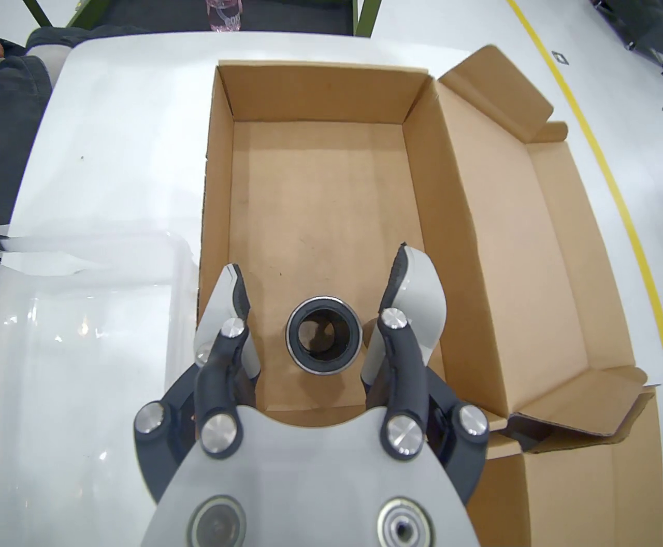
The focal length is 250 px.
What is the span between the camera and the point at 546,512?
0.511 feet

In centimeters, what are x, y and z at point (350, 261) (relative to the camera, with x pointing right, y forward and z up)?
(2.4, 25.4, 0.1)

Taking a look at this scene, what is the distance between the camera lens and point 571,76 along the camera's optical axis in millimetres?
1449

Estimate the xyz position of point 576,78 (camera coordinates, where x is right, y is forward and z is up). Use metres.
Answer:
(1.657, 1.457, 1.219)

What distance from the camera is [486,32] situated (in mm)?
1432

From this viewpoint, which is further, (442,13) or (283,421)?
(442,13)

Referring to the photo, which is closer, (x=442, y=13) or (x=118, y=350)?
(x=118, y=350)

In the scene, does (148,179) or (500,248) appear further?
(148,179)

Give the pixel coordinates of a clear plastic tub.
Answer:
(76,337)

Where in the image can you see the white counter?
[118,129]

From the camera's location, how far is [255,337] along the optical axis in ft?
0.742

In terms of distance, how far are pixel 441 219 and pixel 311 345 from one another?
172 mm

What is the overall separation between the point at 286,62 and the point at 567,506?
457 mm

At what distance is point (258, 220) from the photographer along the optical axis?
10.05 inches

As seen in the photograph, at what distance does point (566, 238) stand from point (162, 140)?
50.8 centimetres

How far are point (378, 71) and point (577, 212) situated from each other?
1.037 feet

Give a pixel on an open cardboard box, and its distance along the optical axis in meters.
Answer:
(316,98), 0.263 meters

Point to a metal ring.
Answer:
[320, 365]

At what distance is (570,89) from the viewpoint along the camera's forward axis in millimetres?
1402

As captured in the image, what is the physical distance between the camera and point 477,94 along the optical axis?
264 mm

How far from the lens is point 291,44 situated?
32.6 cm
